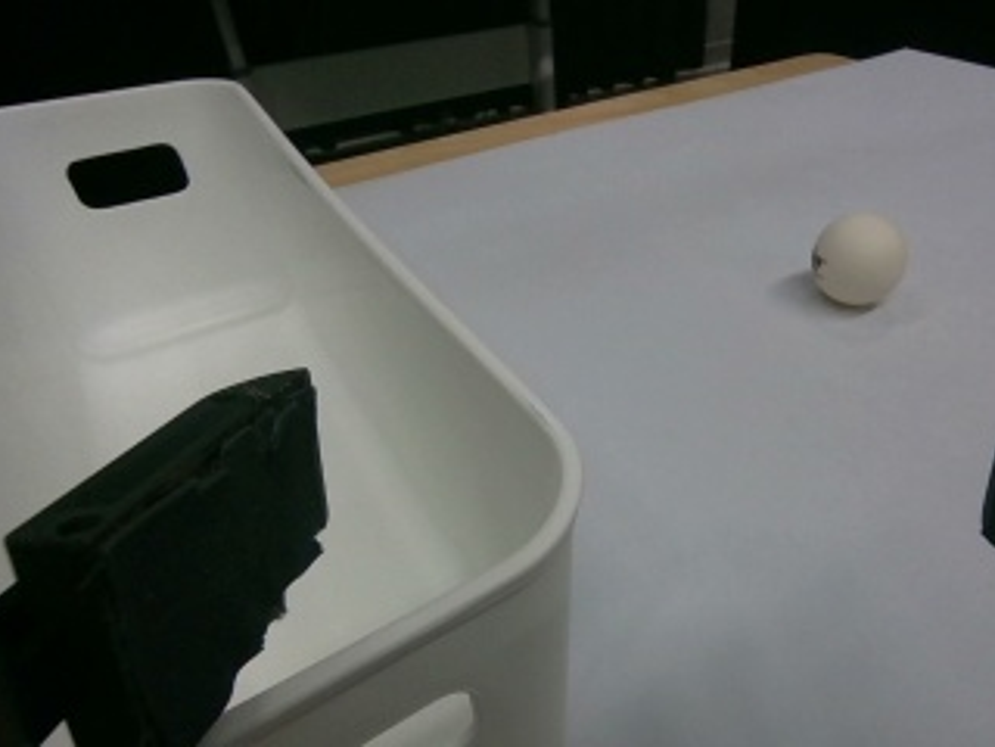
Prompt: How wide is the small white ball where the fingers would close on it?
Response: The span of the small white ball from edge to edge is 3.9 cm.

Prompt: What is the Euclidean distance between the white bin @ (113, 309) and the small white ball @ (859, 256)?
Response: The white bin @ (113, 309) and the small white ball @ (859, 256) sit about 31.9 cm from each other.

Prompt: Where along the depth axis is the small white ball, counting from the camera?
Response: The estimated depth of the small white ball from the camera is 28.6 cm.

